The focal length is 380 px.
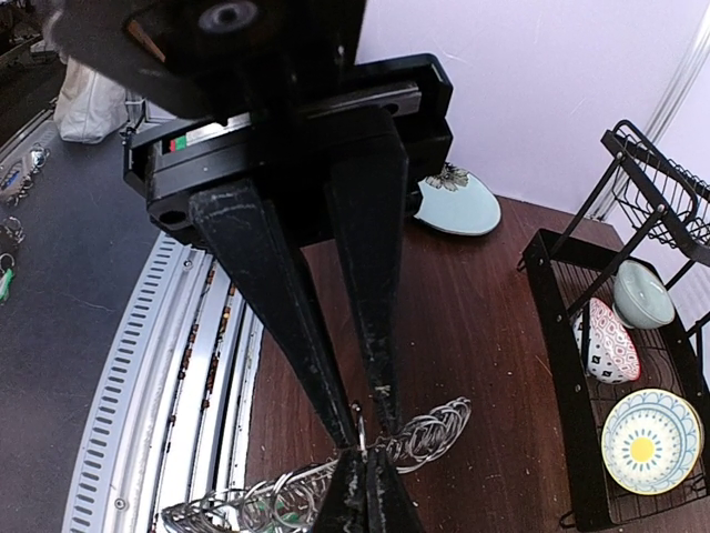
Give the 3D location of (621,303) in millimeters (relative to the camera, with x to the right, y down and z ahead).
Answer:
(381, 59, 457)

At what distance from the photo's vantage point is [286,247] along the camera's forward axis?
3.64 inches

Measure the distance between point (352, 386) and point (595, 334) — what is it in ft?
0.880

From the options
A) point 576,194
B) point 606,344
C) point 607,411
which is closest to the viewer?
point 607,411

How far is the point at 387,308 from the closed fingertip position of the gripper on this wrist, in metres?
0.044

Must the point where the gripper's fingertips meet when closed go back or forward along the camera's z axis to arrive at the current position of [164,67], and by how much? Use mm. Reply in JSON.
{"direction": "back", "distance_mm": 48}

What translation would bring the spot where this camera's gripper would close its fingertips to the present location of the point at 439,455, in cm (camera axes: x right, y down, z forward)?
(7.6, 13.3, 23.8)

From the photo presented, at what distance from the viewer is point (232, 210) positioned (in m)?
0.089

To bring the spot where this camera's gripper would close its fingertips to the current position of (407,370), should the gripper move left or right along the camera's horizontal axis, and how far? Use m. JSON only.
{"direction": "right", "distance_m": 0.049}

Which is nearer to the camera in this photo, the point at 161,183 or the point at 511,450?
the point at 161,183

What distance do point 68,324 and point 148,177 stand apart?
1.155 feet

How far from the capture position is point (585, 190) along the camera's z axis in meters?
0.740

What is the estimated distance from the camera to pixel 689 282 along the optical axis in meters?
0.500

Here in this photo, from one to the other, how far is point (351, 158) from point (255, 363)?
31.3 centimetres

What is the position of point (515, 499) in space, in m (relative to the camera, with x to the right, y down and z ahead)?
(0.157, 0.238, 0.308)

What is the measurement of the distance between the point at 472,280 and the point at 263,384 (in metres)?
0.307

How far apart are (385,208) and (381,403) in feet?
0.167

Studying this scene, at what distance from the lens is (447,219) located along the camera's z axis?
1.857ft

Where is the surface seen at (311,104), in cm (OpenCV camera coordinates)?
(-1.4, -4.3, 9.7)

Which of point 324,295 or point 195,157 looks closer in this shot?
point 195,157

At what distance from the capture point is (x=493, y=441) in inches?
13.75

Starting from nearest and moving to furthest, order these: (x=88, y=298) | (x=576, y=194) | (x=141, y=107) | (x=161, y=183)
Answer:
(x=161, y=183), (x=88, y=298), (x=141, y=107), (x=576, y=194)

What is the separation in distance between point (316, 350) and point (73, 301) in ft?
1.313

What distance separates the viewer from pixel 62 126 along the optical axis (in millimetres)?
472

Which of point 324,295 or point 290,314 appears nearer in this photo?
point 290,314

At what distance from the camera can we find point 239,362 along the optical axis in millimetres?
354

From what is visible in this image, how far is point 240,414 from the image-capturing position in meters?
0.319
